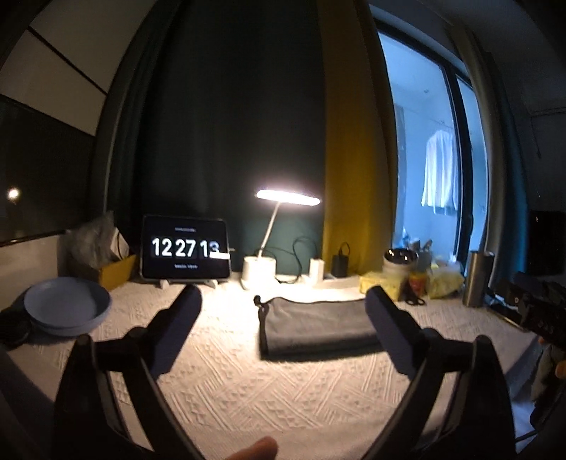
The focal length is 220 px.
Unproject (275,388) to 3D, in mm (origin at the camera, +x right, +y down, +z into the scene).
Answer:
(-7, 201, 219)

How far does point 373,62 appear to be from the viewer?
57.2cm

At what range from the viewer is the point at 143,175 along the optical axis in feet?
1.87

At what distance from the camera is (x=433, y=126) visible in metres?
1.79

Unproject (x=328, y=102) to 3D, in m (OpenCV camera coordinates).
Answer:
(0.162, -0.429, 0.634)

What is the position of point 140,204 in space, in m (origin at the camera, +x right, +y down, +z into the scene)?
(-0.445, -0.077, 0.581)

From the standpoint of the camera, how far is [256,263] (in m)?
0.59

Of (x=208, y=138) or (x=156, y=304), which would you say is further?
(x=208, y=138)

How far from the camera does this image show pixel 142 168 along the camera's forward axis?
566 millimetres

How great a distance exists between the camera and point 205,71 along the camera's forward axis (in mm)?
557

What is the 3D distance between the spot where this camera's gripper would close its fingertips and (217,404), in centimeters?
18.4

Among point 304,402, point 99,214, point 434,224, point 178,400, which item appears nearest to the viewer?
point 178,400

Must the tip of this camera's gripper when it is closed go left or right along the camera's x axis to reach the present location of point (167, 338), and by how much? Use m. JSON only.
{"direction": "left", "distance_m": 0.045}

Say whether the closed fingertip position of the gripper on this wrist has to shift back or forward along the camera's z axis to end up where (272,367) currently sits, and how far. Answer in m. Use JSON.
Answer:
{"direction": "forward", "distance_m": 0.133}

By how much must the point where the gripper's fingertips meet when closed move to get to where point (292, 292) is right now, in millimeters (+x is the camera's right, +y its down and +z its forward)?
(32, 139, 441)

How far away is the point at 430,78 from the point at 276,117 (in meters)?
2.75

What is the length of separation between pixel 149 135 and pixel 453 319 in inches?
39.18

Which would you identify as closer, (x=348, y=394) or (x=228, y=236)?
(x=348, y=394)

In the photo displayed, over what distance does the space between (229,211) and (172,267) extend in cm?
24.2

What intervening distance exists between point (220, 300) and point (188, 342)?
185mm

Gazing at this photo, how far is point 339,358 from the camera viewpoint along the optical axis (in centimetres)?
28.7

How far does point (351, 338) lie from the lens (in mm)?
310

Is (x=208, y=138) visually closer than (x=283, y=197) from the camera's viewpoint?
No

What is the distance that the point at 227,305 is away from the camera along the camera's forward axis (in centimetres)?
44.7

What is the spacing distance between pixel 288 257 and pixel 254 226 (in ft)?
0.47

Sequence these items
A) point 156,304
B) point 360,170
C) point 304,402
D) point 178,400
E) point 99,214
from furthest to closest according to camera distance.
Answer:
1. point 360,170
2. point 99,214
3. point 156,304
4. point 304,402
5. point 178,400

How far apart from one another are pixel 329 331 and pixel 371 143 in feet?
1.89
